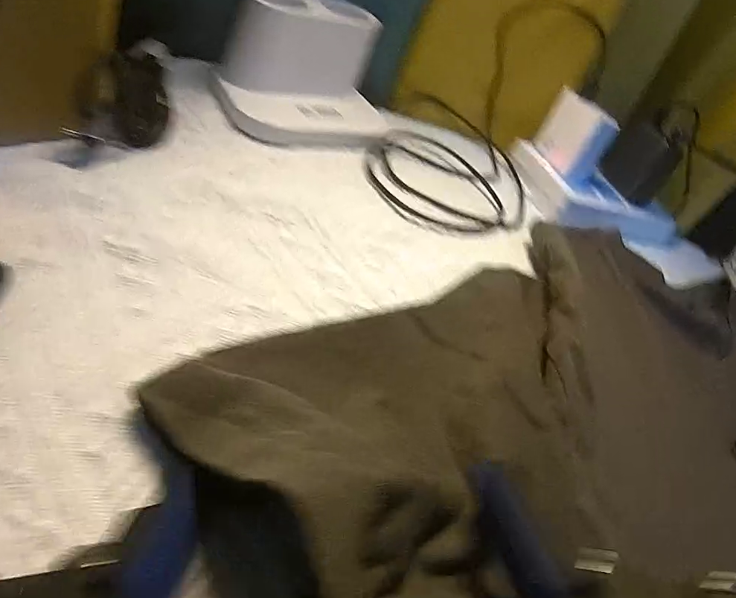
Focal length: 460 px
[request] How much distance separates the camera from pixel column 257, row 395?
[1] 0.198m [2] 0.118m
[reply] [2]
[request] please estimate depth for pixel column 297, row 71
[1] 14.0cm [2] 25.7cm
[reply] [2]
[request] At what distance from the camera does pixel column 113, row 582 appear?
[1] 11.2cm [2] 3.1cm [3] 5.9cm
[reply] [3]
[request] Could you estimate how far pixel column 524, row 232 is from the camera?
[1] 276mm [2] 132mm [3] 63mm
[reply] [1]
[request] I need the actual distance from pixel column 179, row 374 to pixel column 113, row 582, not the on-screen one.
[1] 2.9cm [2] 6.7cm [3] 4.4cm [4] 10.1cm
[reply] [2]
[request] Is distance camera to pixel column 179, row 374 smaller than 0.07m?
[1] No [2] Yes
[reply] [1]
